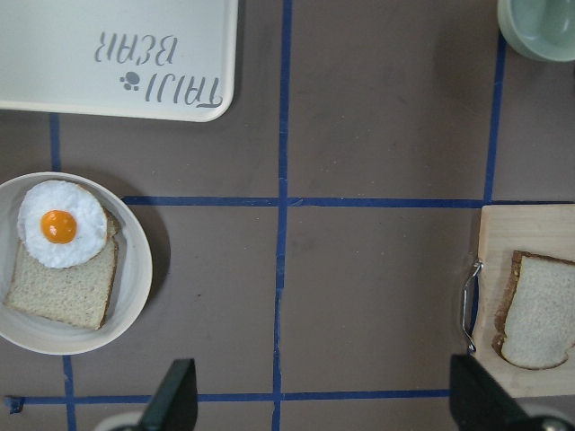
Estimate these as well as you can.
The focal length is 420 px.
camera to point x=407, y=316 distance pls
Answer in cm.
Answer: Approx. 50.1 cm.
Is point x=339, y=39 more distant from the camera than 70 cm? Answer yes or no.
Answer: No.
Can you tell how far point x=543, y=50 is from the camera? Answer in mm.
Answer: Approx. 430 mm.
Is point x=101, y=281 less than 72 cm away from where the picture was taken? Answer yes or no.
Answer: Yes.
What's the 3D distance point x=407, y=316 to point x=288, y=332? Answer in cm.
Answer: Approx. 14.3 cm.
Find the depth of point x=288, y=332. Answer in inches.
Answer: Approx. 19.5 in.
